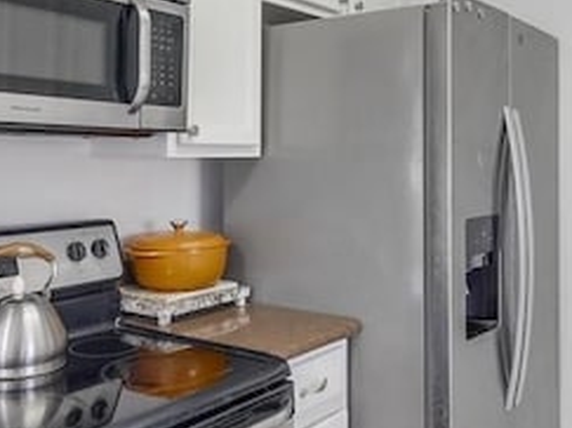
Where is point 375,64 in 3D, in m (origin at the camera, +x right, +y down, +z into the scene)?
(0.24, -0.40, 1.89)

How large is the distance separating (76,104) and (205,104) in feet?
1.53

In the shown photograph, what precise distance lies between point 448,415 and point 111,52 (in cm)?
119

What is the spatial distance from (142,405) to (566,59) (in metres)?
1.92

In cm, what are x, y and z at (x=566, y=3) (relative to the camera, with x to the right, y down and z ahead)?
(99, -74, 250)

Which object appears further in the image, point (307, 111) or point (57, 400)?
point (307, 111)

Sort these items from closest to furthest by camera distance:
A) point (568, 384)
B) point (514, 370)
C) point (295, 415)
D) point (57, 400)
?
1. point (57, 400)
2. point (295, 415)
3. point (514, 370)
4. point (568, 384)

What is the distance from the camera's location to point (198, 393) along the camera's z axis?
1.41 m

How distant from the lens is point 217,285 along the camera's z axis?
81.4 inches

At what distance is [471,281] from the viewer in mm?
2019

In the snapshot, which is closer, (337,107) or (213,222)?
(337,107)

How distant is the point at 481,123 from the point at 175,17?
86cm

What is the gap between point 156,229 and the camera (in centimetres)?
217

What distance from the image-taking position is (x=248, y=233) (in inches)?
85.8

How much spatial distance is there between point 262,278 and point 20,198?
2.38 feet

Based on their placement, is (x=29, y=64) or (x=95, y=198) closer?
(x=29, y=64)

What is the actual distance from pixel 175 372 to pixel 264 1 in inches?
42.5

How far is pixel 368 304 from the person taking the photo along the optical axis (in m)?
1.96

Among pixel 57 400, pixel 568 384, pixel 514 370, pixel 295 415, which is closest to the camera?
pixel 57 400

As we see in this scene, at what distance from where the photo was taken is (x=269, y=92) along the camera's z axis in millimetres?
2094

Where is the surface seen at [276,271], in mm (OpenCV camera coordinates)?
(-27, 162, 2128)

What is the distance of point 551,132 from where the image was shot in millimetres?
2459

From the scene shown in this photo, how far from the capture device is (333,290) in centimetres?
202
